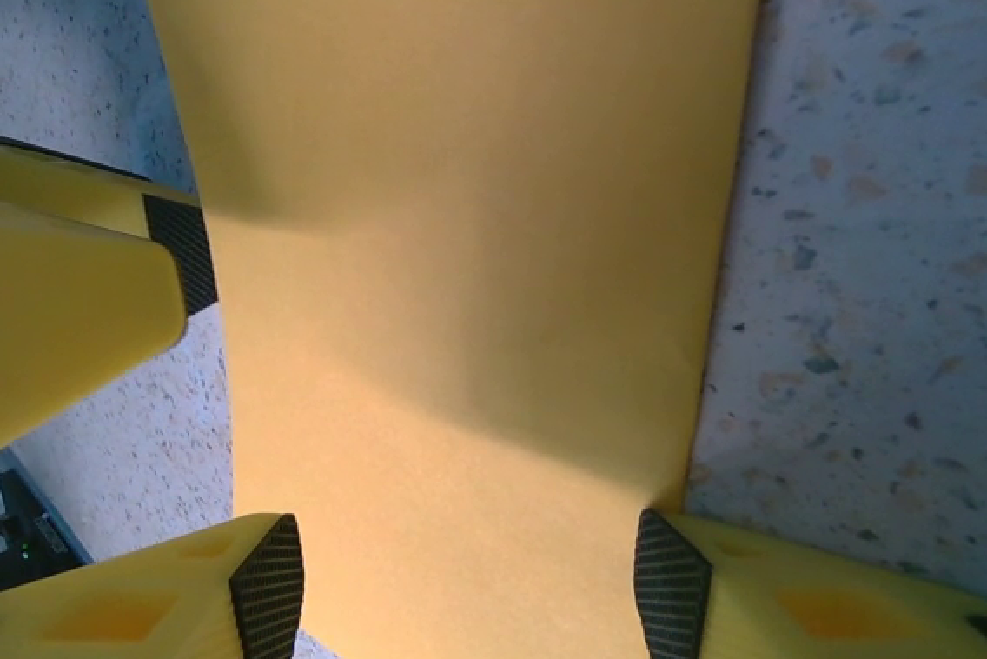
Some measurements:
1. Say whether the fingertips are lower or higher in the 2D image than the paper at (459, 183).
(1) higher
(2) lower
2
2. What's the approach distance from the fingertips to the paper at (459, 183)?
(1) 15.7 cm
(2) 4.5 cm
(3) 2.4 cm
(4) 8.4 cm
3
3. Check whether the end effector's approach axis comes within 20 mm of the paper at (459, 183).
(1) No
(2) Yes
1
